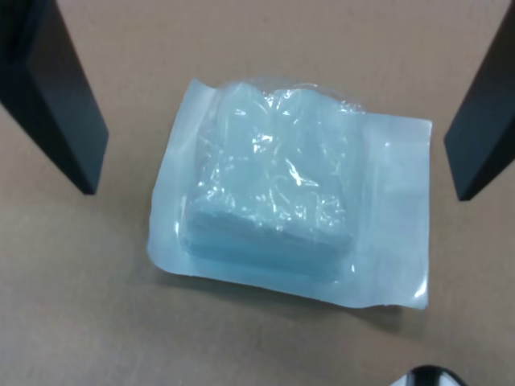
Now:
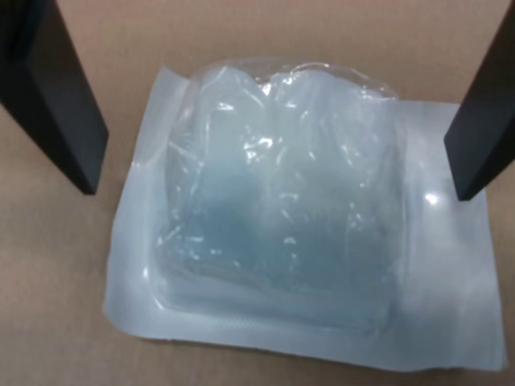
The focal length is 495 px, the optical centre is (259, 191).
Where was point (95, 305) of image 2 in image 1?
[137, 250]
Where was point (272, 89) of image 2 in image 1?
[274, 101]
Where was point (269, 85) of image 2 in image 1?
[273, 98]
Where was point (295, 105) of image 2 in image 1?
[290, 114]
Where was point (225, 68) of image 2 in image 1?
[241, 84]
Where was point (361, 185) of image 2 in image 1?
[332, 173]
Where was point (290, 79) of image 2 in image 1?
[287, 94]
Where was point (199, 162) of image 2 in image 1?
[219, 150]
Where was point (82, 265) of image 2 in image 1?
[128, 222]
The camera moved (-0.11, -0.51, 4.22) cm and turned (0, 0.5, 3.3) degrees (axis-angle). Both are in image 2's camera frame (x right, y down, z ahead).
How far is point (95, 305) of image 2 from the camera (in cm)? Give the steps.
In image 1: (137, 250)
Lens distortion: small
With the camera's turn undone = (137, 250) rotated by (0, -0.5, -3.3) degrees = (136, 257)
Disparity in y = 257 − 305 = -48 px
Pixels from centre = 257 − 191 = 66 px
Depth = (focal length × move down − pixels from centre × move ahead) / disparity = (495 × (-0.51) − 66 × 4.22) / (-48) = (-252.45 − 278.52) / (-48) = -530.97 / (-48) = 11.1 cm
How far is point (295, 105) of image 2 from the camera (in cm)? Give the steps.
In image 1: (290, 114)
Lens distortion: small
With the camera's turn undone = (290, 114) rotated by (0, -0.5, -3.3) degrees = (281, 113)
Disparity in x = 281 − 295 = -14 px
Pixels from centre = 281 − 259 = 22 px
Depth = (focal length × move right − pixels from centre × move ahead) / disparity = (495 × (-0.11) − 22 × 4.22) / (-14) = (-54.45 − 92.84) / (-14) = -147.29 / (-14) = 10.5 cm
